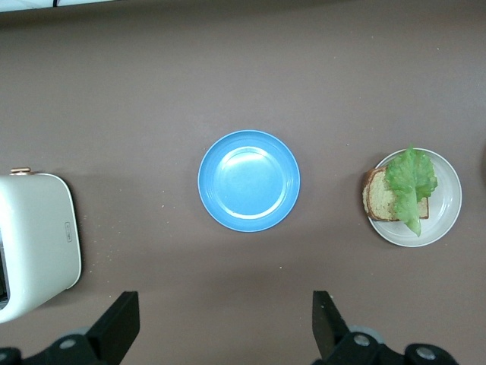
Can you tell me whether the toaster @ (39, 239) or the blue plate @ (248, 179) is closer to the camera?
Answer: toaster
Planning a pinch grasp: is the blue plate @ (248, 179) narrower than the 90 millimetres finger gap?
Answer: nope
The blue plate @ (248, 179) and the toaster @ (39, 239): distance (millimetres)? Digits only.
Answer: 372
